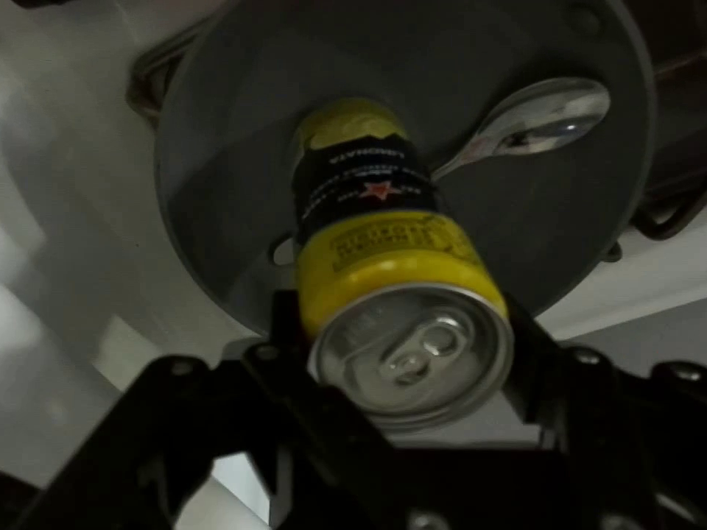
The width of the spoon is 29 millimeters.
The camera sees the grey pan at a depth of 267 millimeters.
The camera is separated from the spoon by 237 millimeters.
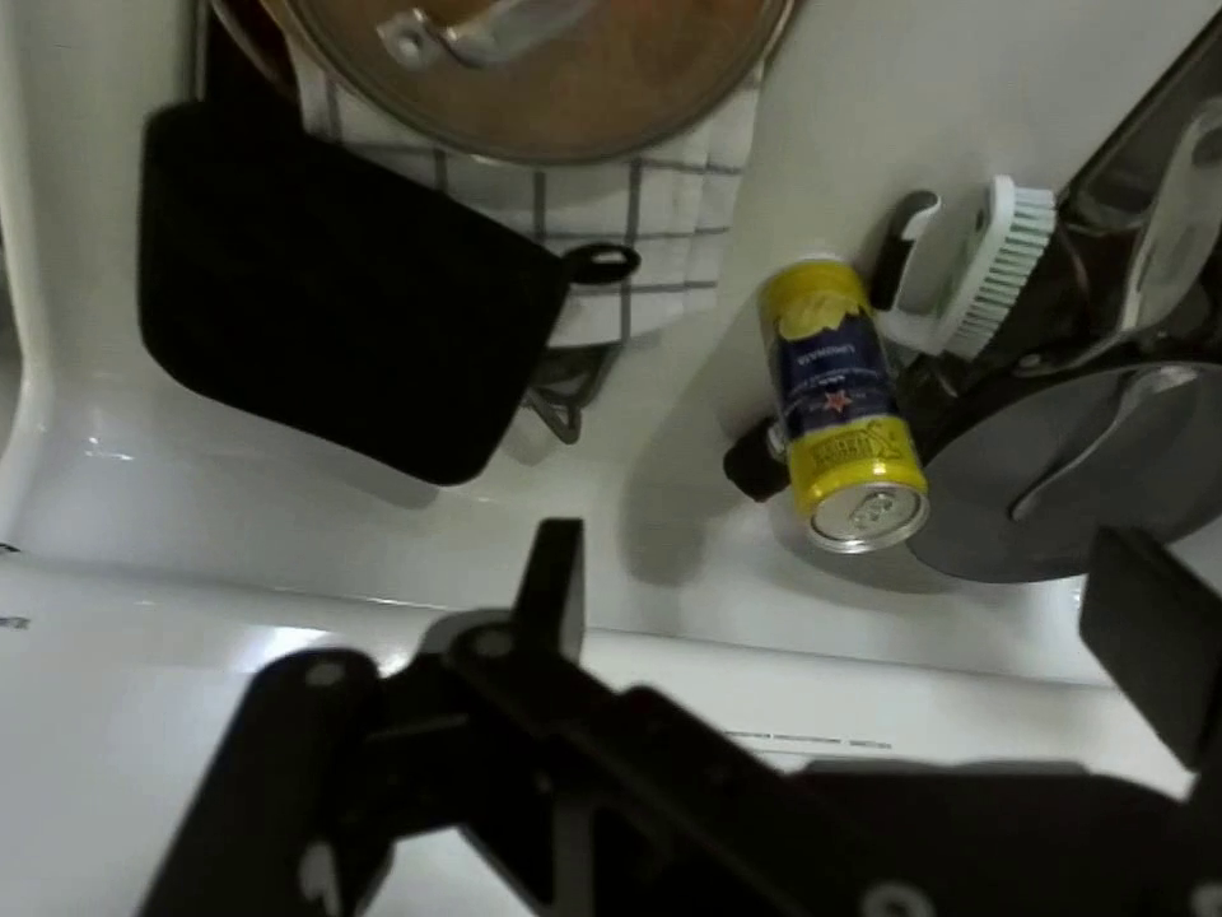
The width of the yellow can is 59 millimeters.
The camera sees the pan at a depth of 555 millimeters.
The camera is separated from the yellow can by 420 millimeters.
